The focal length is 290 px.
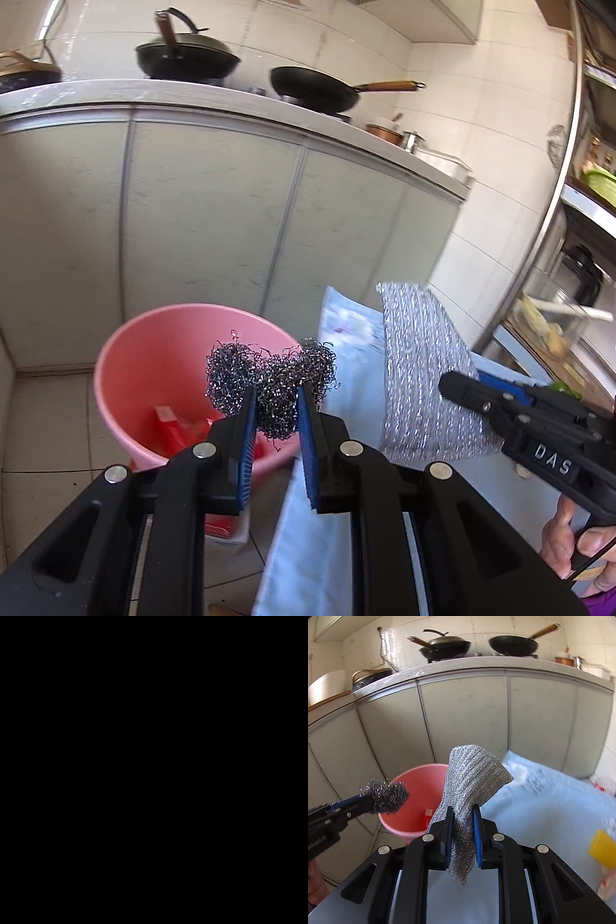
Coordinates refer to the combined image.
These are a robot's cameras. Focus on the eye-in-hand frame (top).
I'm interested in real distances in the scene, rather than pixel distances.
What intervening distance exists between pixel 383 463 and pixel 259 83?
4.203ft

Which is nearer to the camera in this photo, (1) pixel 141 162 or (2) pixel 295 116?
(1) pixel 141 162

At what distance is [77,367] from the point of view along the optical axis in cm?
63.1

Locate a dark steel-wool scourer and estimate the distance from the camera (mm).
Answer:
(271, 379), 137 mm

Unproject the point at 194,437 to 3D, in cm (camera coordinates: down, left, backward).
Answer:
(17.9, 15.4, -35.6)

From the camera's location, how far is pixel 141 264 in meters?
0.589

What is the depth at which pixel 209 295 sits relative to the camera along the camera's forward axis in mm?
737

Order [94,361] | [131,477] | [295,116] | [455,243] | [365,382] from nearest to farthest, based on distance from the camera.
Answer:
[131,477]
[365,382]
[295,116]
[94,361]
[455,243]

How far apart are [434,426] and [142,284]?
674 millimetres

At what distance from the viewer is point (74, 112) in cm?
31.9

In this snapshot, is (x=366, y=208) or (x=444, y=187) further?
(x=444, y=187)

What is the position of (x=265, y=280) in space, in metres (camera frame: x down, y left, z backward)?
(-0.076, 0.117, -0.804)

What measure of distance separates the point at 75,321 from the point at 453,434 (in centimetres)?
78.8

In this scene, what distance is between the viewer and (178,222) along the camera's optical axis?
1.920ft

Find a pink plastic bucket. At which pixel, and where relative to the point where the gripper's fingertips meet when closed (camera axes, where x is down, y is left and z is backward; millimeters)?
(148, 361), offset (22, 177, -182)

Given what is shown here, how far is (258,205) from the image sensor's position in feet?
2.168

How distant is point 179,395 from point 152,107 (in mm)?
529

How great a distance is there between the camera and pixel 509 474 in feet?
0.871

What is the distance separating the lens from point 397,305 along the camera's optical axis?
20.3 centimetres
